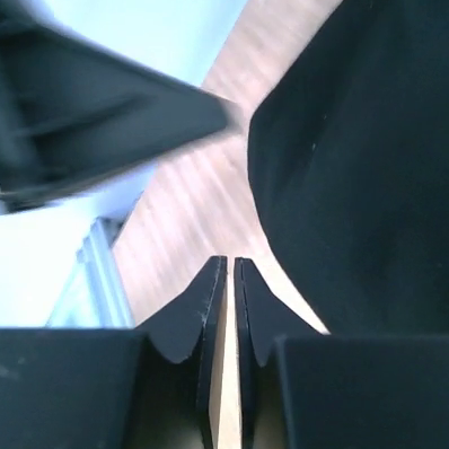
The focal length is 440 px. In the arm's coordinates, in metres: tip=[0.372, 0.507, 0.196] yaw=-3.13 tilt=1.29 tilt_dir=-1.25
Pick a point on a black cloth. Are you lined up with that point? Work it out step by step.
Black cloth: at (421, 151)
Spot straight below the gripper: (394, 288)
Error right in the image ≈ 0.025 m
Error up in the image ≈ 0.064 m
Image right, in the arm's axes = (cos(yaw), sin(yaw)) = (cos(-3.13), sin(-3.13)) = (-1.000, -0.012)
Image up, in the arm's axes = (-sin(yaw), cos(yaw)) = (0.012, -1.000)
Move = error right * image right + error up * image up = 0.025 * (-1.000, -0.012) + 0.064 * (0.012, -1.000) = (-0.024, -0.064) m
Target = tip + move = (0.372, 0.507) + (-0.024, -0.064) = (0.348, 0.443) m
Distance to move = sqrt((-0.024)^2 + (-0.064)^2) = 0.068 m
Lined up (within 0.02 m)? 0.068 >= 0.02, so no
